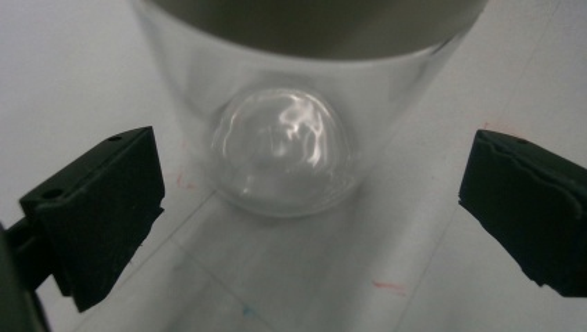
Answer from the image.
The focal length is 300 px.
Input: Give a pixel on a jar, and its distance along the optical axis in centimetres.
Output: (287, 148), 14.7 cm
Input: 9 cm: is the spot at pixel (278, 22) farther than that from the camera?
Output: yes
Input: Given 30 cm, is the spot at pixel (80, 103) nearer the camera than that?
Output: yes
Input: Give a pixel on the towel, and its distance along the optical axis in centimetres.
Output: This photo doesn't show any towel.
